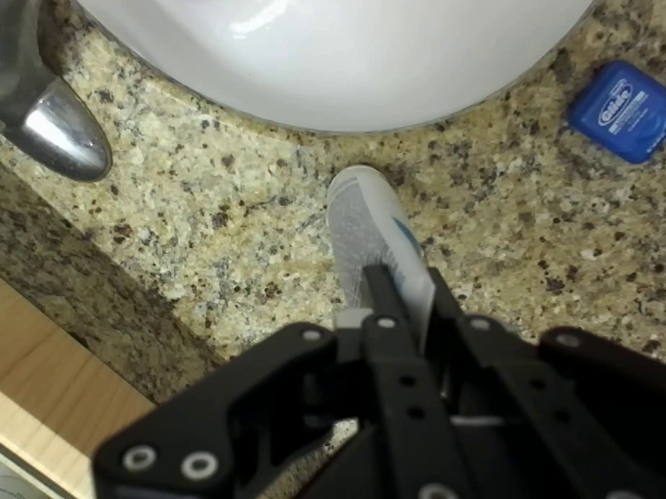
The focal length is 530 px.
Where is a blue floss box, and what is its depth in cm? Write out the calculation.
Pixel: (627, 112)
Edges: (588, 86), (665, 137)
Size in the image = √((665 - 588)² + (137 - 86)²) = 92 px
True size ≈ 5.0 cm
Distance = focal length · true size / size in the image = 530 · 5.0 / 92 = 28.8 cm
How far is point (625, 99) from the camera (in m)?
0.28
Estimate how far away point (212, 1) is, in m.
0.30
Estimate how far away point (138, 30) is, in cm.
30.9
